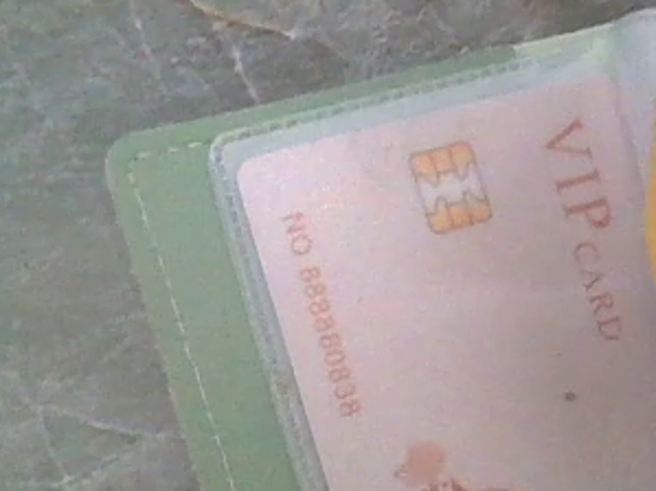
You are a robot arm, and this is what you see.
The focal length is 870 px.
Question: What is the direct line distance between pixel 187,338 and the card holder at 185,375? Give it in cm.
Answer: Roughly 0.5 centimetres in a straight line.

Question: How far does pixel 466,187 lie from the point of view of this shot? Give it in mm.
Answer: Its depth is about 117 millimetres.

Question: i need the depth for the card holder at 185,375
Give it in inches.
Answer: Roughly 4.5 inches.

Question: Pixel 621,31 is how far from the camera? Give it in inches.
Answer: Estimated at 4.9 inches.

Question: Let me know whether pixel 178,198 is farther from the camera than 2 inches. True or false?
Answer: True

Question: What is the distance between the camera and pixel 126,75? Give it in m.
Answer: Depth: 0.129 metres.

